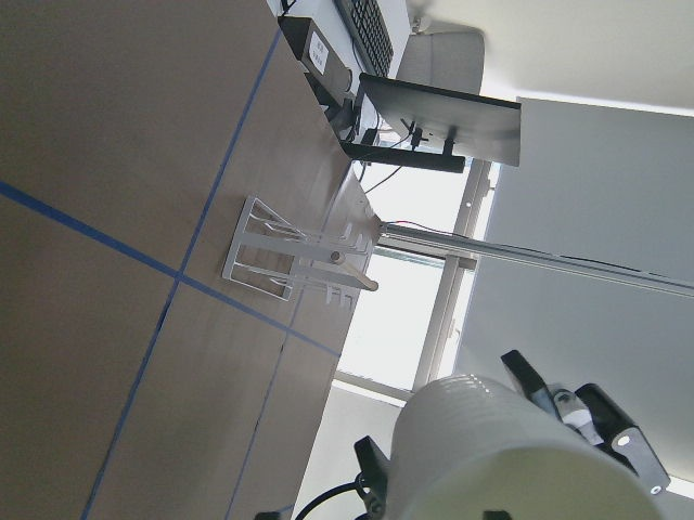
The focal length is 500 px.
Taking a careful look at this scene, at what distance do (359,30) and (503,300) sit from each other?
170.0 cm

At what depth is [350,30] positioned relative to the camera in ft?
4.009

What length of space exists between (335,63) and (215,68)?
0.466m

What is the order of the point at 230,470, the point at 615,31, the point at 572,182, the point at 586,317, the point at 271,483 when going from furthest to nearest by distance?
the point at 572,182 → the point at 586,317 → the point at 615,31 → the point at 271,483 → the point at 230,470

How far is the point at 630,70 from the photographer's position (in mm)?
2372

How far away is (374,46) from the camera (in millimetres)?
1350

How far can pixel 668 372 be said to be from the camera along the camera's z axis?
7.431 ft

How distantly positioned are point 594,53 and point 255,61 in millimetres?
2166

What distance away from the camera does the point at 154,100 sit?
0.551 m

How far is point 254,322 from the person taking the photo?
0.880 metres

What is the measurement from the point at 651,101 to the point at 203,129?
2.650 meters

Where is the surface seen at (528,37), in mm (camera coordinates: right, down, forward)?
(844, -1053, 2347)

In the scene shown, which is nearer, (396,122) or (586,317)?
(396,122)

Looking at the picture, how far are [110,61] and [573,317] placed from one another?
2398mm

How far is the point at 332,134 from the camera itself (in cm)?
101.5

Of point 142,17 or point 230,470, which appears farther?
point 230,470

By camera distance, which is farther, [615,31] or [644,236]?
[644,236]

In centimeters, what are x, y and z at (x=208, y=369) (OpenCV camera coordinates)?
(-21.3, 16.4, 77.4)

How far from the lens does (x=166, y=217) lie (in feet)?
2.006

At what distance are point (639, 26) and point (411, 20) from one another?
3.259 feet

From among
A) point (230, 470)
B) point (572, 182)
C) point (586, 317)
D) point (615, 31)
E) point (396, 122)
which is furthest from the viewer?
point (572, 182)

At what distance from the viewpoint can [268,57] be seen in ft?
2.436

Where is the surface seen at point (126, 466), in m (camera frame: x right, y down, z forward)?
(-0.281, 0.259, 0.638)
